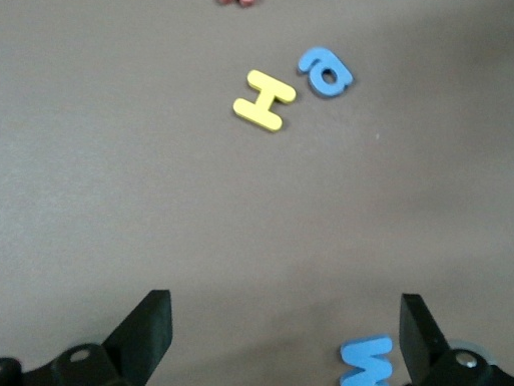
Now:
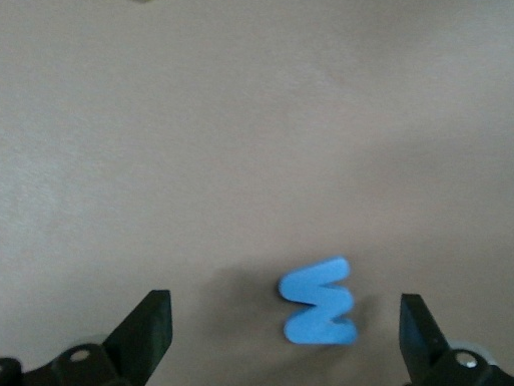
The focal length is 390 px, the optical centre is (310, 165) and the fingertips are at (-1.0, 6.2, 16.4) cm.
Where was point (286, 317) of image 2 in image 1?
[341, 375]
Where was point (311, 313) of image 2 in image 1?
[360, 375]
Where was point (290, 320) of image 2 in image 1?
[344, 378]
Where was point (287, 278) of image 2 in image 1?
[346, 346]
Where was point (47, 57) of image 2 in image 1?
[198, 163]
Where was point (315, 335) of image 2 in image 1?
out of view
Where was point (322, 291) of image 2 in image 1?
[370, 360]
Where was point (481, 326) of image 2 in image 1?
out of view
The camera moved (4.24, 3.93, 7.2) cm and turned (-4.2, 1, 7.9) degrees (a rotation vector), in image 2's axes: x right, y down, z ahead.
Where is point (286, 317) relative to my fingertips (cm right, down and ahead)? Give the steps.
Same point in image 1: (341, 375)
Lens distortion: small
With the camera's turn undone = (341, 375) rotated by (4.2, -1, -7.9) degrees = (359, 334)
Parallax in x = 359 - 286 = 73 px
Pixels from centre = 359 - 310 = 49 px
Depth = (focal length * move right - pixels from centre * move ahead) / parallax = (390 * 4.24 - 49 * 7.2) / 73 = (1653.6 - 352.8) / 73 = 1300.8 / 73 = 17.8 cm
Right of the camera = (x - centre x) * depth / focal length = (286 - 310) * 17.8 / 390 = -1.1 cm
Down from the camera = (y - centre y) * depth / focal length = (317 - 165) * 17.8 / 390 = 6.9 cm
Offset = (right, down, depth) - fingertips = (-1.1, 6.9, 17.8) - (-1.0, 6.2, 16.4) = (-0.1, 0.7, 1.4) cm
Would closing now pinch that exact spot? maybe
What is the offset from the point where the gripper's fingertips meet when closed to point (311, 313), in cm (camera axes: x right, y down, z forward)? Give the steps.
Same point in image 1: (360, 375)
Lens distortion: small
With the camera's turn undone = (360, 375) rotated by (4.2, -1, -7.9) degrees = (377, 331)
Parallax in x = 377 - 311 = 66 px
Pixels from centre = 377 - 310 = 67 px
Depth = (focal length * move right - pixels from centre * move ahead) / parallax = (390 * 4.24 - 67 * 7.2) / 66 = (1653.6 - 482.4) / 66 = 1171.2 / 66 = 17.7 cm
Right of the camera = (x - centre x) * depth / focal length = (311 - 310) * 17.7 / 390 = 0.0 cm
Down from the camera = (y - centre y) * depth / focal length = (313 - 165) * 17.7 / 390 = 6.7 cm
Offset = (right, down, depth) - fingertips = (0.0, 6.7, 17.7) - (-1.0, 6.2, 16.4) = (1.0, 0.5, 1.3) cm
Would closing now pinch that exact spot? maybe
